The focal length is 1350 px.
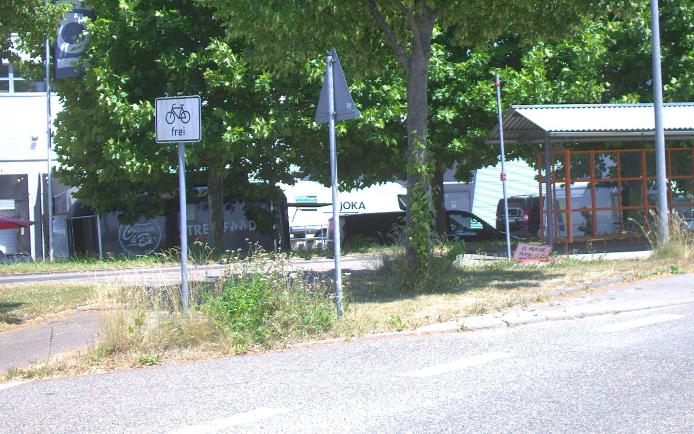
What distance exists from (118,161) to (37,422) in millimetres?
17475

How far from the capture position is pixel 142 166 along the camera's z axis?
81.0 ft

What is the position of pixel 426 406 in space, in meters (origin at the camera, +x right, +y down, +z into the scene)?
(0.55, 1.28, 9.19)

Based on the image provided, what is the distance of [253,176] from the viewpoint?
30.8m

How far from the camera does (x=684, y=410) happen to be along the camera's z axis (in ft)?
29.2

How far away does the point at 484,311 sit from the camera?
14.3 m

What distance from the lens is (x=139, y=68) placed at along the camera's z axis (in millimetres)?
25587

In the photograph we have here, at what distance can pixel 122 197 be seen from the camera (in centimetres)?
2959

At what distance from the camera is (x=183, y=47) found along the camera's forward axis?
25.0m

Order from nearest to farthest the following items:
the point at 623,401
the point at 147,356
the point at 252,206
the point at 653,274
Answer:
the point at 623,401 → the point at 147,356 → the point at 653,274 → the point at 252,206

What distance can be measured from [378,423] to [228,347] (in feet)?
13.1

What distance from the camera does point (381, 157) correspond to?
29.4 meters

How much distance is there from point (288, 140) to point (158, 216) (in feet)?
16.3

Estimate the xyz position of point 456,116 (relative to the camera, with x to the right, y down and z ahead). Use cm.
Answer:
(216, -195, 2648)

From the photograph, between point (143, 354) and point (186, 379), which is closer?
point (186, 379)

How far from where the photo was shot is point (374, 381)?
10394 mm

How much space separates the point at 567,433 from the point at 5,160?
151 feet

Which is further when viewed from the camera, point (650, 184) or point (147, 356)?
point (650, 184)

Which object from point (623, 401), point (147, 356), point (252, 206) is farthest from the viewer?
point (252, 206)

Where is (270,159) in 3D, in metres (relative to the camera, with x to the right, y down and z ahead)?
(-1.63, -1.22, 28.64)

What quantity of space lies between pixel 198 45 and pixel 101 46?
2.10m

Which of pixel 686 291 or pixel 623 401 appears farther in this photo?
pixel 686 291

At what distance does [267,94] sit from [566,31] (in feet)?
32.5
